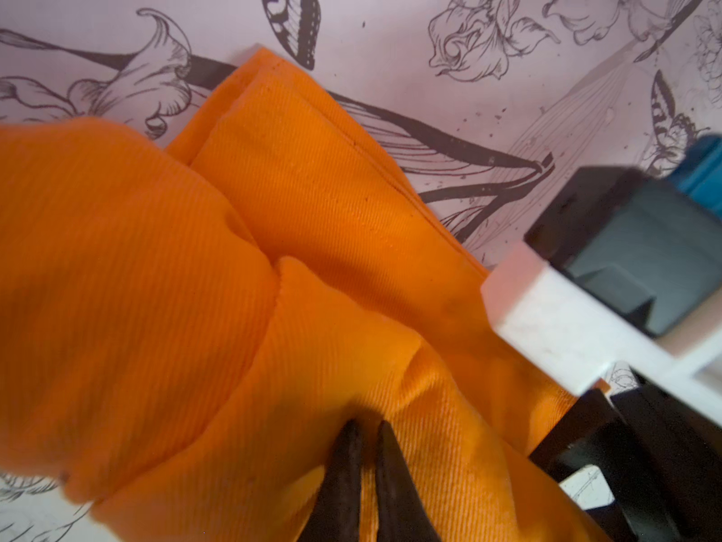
the surface at (680, 487) camera distance (centimeters):
9.1
camera range to the surface at (432, 58) (centimeters):
14.3
viewer distance to the surface at (399, 219) (centimeters):
13.8
the surface at (549, 447) depth estimate (centimeters):
13.2
